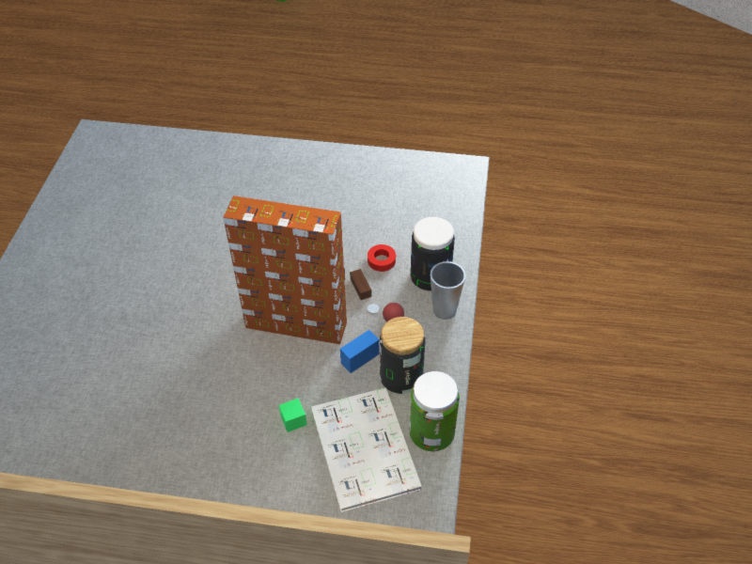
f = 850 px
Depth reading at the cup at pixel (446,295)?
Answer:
1.62 m.
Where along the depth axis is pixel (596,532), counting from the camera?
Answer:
2.32 m.
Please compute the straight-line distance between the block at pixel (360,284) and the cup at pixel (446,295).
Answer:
0.20 m.
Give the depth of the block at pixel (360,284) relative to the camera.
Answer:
1.72 m.
